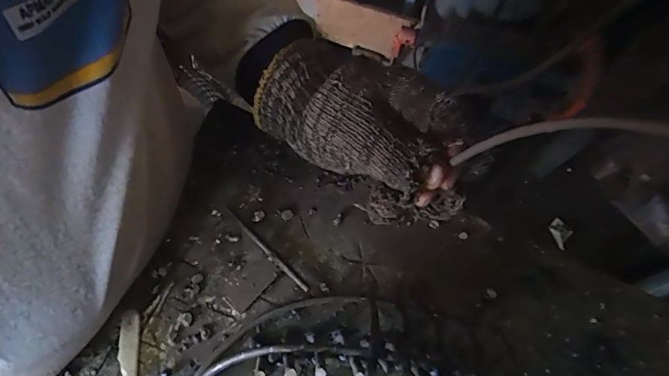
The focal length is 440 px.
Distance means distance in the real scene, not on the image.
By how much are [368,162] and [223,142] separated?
0.445 ft

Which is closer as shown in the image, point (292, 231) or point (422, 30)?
point (292, 231)

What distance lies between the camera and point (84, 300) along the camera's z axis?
0.24 metres

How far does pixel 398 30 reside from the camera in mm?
1178

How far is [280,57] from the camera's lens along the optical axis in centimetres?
29.1

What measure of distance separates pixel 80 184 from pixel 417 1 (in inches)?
46.14

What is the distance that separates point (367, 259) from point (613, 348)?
0.19m

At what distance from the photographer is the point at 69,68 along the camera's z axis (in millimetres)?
183

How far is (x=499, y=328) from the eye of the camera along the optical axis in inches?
12.68

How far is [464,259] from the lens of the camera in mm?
335

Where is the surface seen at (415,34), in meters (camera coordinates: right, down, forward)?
(0.186, -0.354, 1.021)

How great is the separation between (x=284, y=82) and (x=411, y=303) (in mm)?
180

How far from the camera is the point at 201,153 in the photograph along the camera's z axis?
1.111 ft

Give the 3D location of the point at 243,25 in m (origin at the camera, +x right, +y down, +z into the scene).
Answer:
(-0.061, -0.110, 0.299)

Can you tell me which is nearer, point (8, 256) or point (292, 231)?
point (8, 256)

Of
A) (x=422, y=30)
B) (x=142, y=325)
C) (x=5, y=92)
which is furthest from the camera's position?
(x=422, y=30)

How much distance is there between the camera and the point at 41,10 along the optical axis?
0.535 feet

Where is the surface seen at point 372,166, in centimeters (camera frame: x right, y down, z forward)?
(2.2, -1.3, 26.1)

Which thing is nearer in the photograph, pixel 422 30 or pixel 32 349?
pixel 32 349

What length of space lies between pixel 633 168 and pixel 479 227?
0.60 m

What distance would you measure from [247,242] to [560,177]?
3.796 ft

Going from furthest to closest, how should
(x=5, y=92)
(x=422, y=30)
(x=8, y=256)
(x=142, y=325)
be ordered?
(x=422, y=30)
(x=142, y=325)
(x=8, y=256)
(x=5, y=92)

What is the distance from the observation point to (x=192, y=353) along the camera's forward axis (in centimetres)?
30.4
